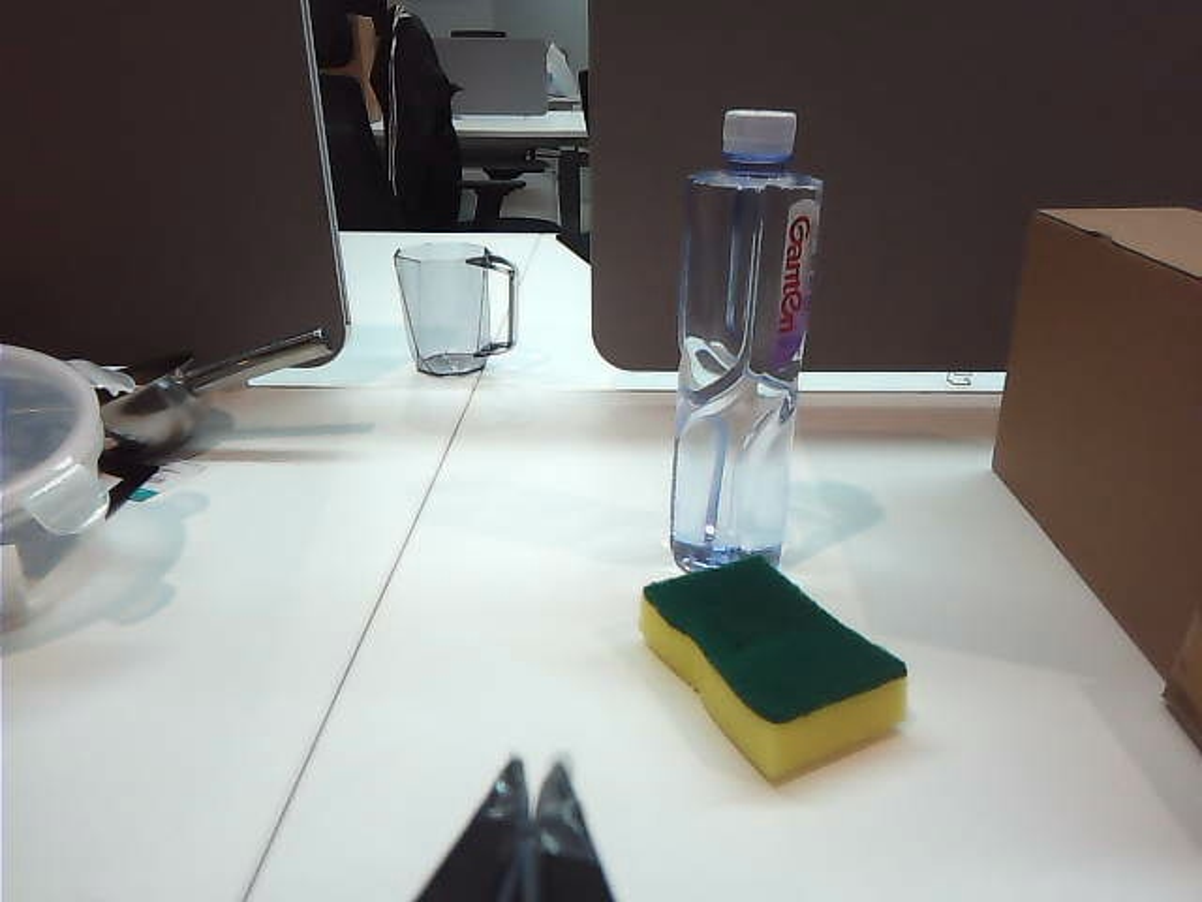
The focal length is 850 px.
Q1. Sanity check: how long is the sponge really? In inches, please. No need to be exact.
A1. 4 inches

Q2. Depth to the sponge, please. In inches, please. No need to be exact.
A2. 14 inches

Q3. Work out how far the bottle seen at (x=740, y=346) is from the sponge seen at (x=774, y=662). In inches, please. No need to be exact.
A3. 6 inches

